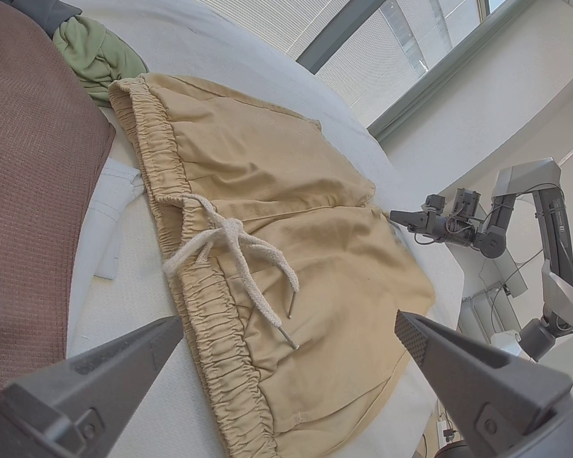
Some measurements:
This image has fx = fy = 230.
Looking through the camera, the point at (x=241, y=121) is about 27.0 cm away.
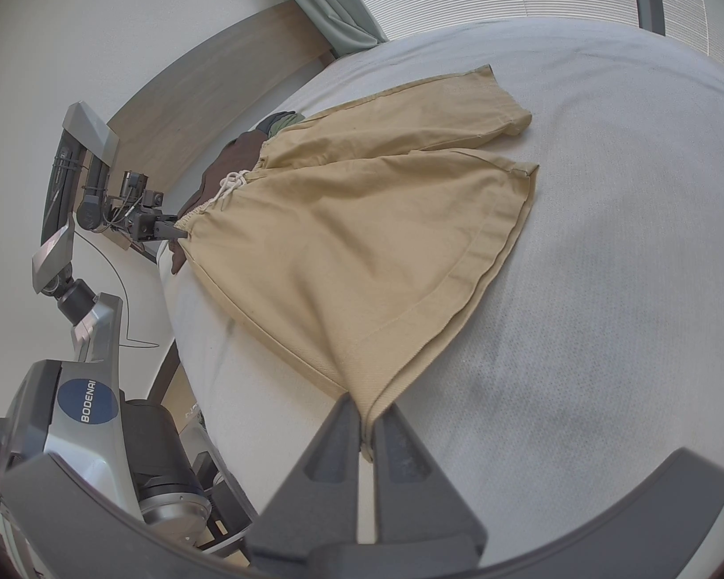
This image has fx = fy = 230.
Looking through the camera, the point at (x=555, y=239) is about 12.1 cm away.
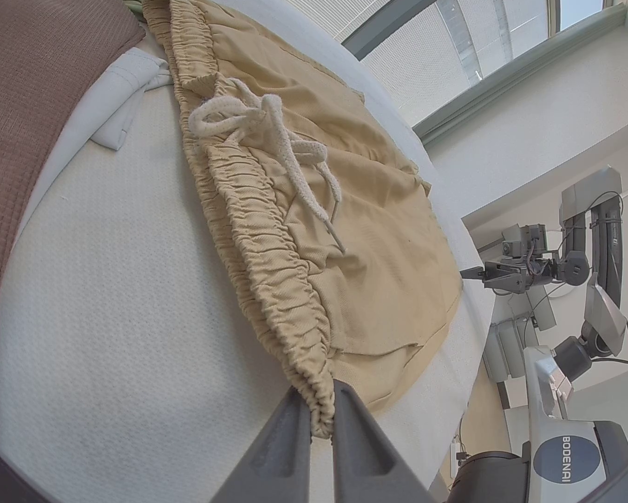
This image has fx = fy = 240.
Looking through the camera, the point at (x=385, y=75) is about 135.6 cm away.
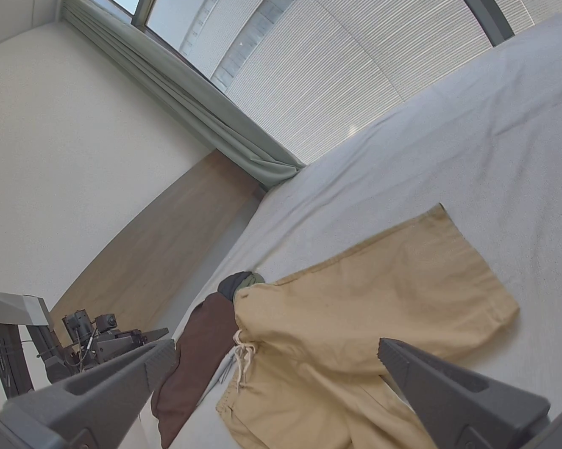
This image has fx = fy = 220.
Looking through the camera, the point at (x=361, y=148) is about 80.6 cm away.
